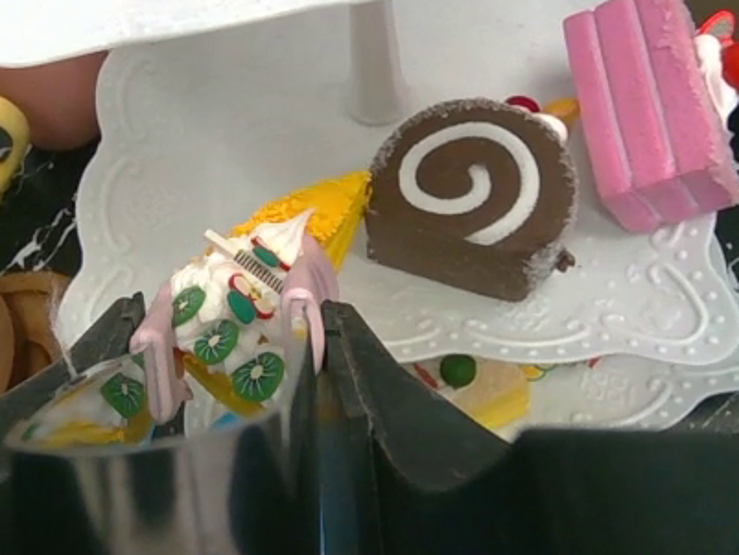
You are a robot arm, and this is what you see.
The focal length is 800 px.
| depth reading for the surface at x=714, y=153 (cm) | 21.9 |
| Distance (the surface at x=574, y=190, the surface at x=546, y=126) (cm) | 2.1 |
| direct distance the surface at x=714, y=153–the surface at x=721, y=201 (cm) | 1.8 |
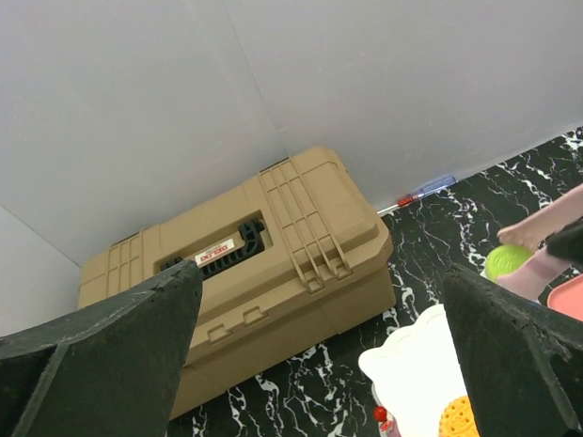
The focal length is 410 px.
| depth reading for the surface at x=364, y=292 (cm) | 57.0 |
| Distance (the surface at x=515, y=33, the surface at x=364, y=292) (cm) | 48.4 |
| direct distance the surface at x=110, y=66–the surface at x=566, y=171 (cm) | 74.8 |
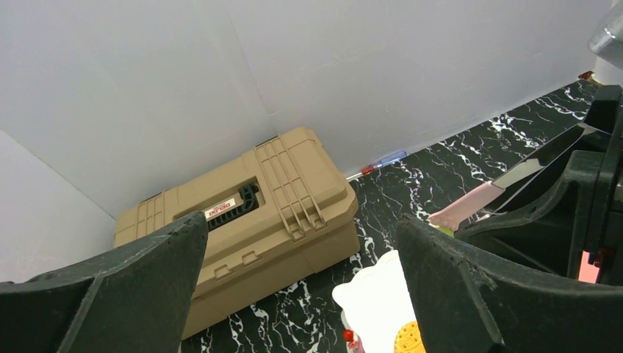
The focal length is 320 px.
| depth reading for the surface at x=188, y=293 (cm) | 12.7 |
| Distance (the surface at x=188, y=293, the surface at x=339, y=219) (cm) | 39.8 |
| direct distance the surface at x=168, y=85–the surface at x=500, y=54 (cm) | 70.8 |
